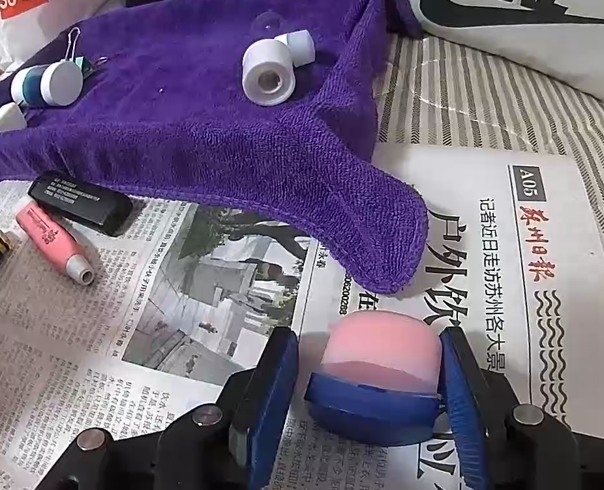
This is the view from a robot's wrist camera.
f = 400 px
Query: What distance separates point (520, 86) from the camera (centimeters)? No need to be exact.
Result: 22 centimeters
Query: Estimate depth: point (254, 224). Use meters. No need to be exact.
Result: 0.17 meters
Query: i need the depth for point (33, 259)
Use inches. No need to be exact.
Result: 7 inches
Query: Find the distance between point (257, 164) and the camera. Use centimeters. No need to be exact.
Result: 15 centimeters
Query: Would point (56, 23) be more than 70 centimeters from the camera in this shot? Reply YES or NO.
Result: NO
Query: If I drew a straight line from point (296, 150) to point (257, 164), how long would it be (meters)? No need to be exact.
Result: 0.02 meters
